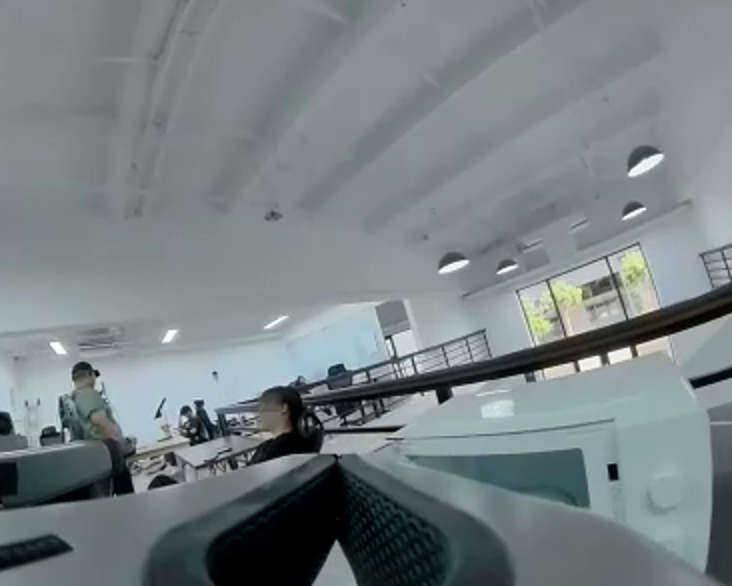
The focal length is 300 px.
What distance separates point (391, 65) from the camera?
9.553 ft

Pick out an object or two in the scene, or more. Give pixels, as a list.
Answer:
- microwave (583, 451)

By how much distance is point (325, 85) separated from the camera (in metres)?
2.71

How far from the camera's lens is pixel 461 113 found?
382.5cm

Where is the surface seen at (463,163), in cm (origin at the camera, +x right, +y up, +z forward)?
(165.3, 220.0, 485.9)

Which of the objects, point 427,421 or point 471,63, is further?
point 471,63

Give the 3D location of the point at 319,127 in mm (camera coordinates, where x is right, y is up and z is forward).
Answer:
(-563, 2096, 3531)

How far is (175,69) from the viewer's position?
6.286ft

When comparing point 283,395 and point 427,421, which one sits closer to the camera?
point 427,421

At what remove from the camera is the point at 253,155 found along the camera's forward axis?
139.03 inches

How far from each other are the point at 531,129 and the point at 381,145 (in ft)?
8.18

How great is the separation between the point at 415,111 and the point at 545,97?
1996 mm

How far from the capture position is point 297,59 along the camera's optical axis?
2.53 meters

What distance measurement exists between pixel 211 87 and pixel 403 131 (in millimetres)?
2444

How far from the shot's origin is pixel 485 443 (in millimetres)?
387

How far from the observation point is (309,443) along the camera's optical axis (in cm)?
142.7

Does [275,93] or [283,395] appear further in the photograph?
[275,93]

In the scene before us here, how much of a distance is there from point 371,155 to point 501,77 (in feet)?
6.72
